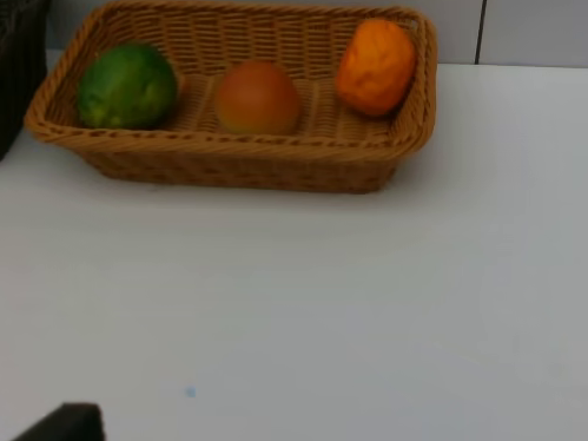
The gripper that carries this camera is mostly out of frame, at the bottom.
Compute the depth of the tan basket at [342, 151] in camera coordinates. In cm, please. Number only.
49.3
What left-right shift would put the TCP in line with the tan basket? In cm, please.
0.5 left
